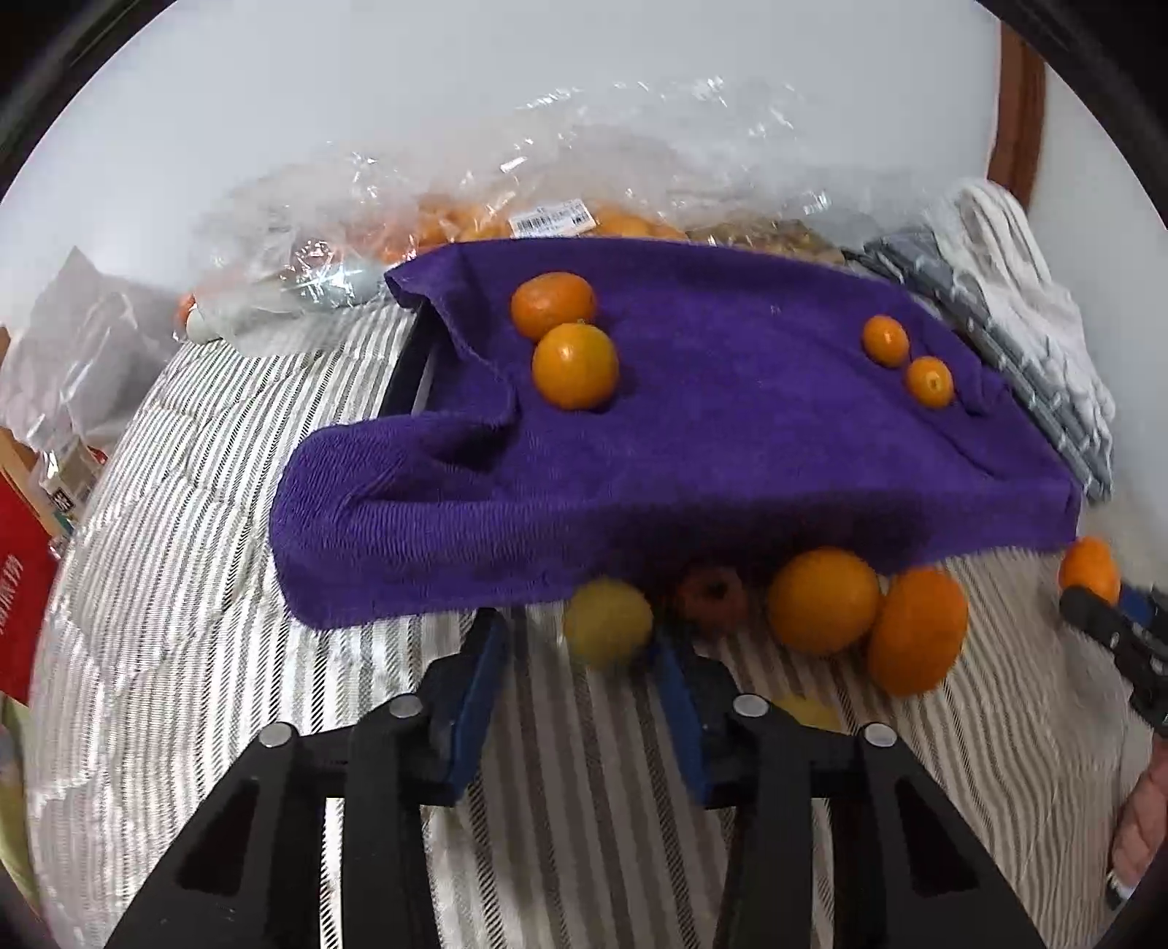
Operator: For this photo, is the yellowish-green fruit at [610, 614] or the purple towel at [752, 439] closer to the camera?
Robot: yellowish-green fruit
Operator: Tell me how wide the yellowish-green fruit at [610, 614] is. (Unit: inches) Leave out the unit.
Robot: 0.9
